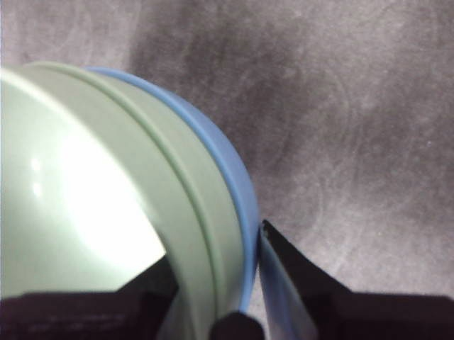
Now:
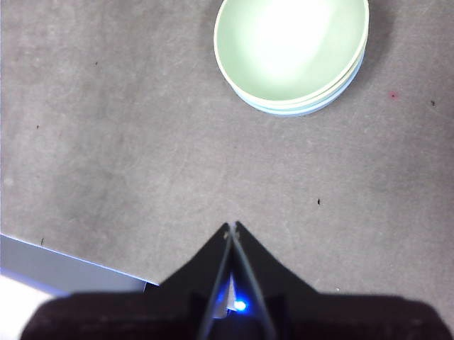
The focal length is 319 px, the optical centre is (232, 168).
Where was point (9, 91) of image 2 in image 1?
out of view
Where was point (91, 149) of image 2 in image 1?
hidden
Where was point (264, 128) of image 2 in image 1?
out of view
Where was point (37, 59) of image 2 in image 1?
out of view
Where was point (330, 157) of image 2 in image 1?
out of view
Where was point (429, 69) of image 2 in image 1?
out of view
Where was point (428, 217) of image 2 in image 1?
out of view
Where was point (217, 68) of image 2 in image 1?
out of view
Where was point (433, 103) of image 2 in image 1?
out of view
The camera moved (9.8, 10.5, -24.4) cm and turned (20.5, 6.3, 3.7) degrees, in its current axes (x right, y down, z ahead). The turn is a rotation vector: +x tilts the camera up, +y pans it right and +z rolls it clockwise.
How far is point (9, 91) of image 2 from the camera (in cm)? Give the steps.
Match in image 1: out of view, so can't triangulate
Depth by eye ≈ 47.5 cm
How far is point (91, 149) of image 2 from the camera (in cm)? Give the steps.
Match in image 1: hidden, so can't triangulate
Depth by eye ≈ 41.9 cm
